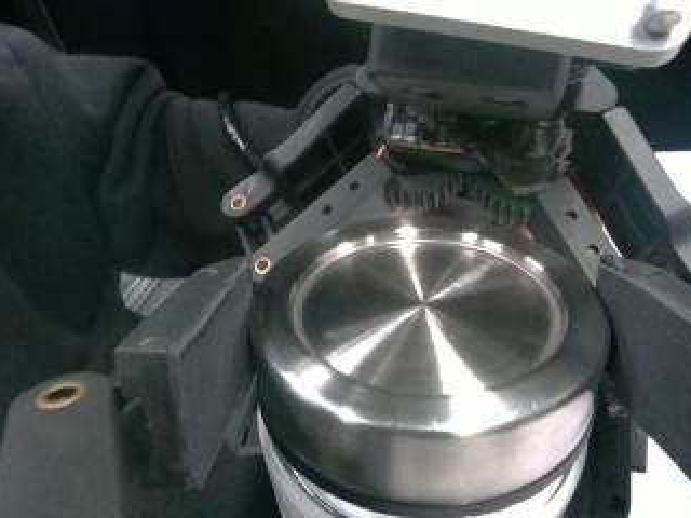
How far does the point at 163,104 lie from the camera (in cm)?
35.5

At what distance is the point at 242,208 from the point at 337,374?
0.069 metres

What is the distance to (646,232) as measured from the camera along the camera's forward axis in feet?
0.345

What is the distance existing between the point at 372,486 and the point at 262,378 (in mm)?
26

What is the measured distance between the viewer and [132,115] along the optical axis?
13.48 inches

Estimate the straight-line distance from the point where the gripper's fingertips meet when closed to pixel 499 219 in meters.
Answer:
0.032

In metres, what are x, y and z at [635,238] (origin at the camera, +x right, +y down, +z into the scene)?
(0.071, -0.005, 0.110)

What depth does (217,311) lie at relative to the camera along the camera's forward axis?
7.5 cm

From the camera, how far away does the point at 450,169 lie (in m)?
0.125

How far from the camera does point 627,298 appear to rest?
78mm

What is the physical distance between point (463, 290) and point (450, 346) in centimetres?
1.3

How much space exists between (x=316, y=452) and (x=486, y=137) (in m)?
0.084

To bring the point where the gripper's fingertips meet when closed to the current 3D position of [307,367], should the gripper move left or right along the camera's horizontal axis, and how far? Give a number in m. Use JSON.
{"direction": "left", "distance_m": 0.024}

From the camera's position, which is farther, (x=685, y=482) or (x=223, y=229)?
(x=223, y=229)

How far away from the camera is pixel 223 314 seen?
7.8 cm

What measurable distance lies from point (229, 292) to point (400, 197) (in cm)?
6.1

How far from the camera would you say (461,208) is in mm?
125

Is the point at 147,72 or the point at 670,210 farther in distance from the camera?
the point at 147,72

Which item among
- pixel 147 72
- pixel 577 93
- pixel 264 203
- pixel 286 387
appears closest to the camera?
pixel 286 387

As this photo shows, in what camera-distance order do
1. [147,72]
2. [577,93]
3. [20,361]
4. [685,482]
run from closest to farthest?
[577,93], [685,482], [20,361], [147,72]

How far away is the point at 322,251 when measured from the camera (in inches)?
3.75

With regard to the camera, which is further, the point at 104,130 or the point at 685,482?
the point at 104,130

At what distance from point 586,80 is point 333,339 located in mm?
90

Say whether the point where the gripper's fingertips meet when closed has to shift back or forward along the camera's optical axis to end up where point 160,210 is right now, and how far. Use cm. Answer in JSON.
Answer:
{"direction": "forward", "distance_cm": 25.2}

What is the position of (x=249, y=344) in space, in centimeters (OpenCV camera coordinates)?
(-1.8, 1.6, 8.9)

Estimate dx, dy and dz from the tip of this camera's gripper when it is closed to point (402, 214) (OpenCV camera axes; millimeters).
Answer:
(-2, -20, 14)

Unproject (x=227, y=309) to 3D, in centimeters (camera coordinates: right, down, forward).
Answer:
(-1.9, 0.8, 8.0)
